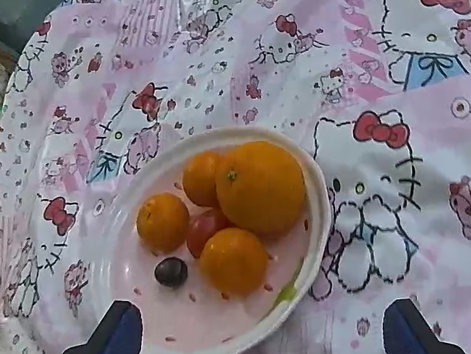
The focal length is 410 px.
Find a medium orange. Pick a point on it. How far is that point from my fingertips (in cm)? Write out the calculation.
Where the fingertips would meet: pixel (265, 314), depth ≈ 12.9 cm
Medium orange: pixel (262, 195), depth ≈ 26.0 cm
Forward = object depth - fingertip depth = 26.0 - 12.9 = 13.1 cm
Right of the fingertips ≈ -0.1 cm
Down from the fingertips ≈ -4.1 cm
Total distance = √(forward² + right² + down²) = √(13.1² + (-0.1)² + (-4.1)²) = 13.7 cm
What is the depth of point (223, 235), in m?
0.27
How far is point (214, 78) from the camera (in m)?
0.38
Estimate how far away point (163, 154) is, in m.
0.35
